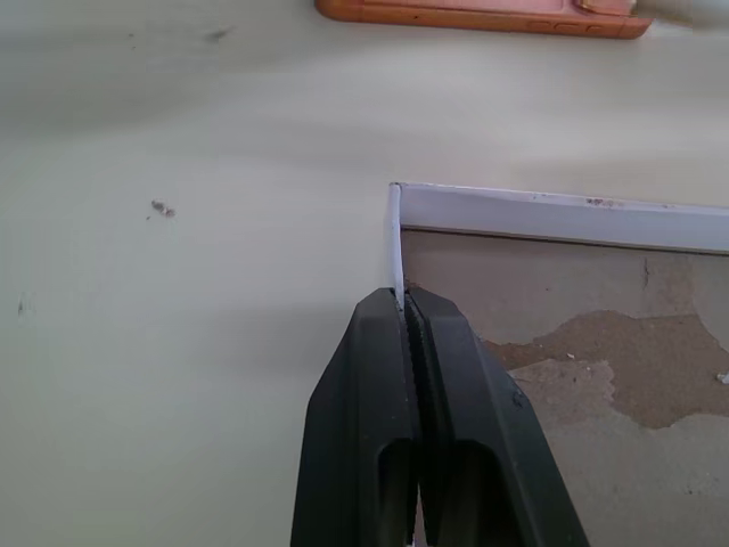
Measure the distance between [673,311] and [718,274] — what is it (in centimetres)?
2.2

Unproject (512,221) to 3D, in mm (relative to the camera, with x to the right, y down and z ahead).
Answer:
(42, -14, 122)

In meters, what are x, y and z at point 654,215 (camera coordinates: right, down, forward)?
(0.080, -0.015, 0.121)

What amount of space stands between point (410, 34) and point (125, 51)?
0.376 ft

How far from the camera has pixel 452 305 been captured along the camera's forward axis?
0.083 metres

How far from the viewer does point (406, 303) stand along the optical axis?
0.276 ft

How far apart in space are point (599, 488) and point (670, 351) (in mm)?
43

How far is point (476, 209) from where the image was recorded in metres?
0.118

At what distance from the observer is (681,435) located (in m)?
0.105

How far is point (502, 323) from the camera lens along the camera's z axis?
112 millimetres

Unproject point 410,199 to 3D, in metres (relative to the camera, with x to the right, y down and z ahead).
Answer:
(0.013, -0.019, 0.116)

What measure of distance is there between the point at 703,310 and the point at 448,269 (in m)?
0.072

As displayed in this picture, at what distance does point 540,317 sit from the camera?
11.4 centimetres

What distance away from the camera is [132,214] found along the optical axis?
13.2 centimetres

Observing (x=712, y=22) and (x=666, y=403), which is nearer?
(x=666, y=403)

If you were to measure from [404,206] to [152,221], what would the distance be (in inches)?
2.90

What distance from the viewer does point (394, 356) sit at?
69 millimetres

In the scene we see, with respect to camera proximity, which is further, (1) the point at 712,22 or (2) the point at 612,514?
(1) the point at 712,22

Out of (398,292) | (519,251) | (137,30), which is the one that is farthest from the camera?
(137,30)

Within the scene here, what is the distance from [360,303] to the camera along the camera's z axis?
0.275 ft

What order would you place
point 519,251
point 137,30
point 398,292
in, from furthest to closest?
1. point 137,30
2. point 519,251
3. point 398,292

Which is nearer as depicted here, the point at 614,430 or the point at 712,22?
the point at 614,430
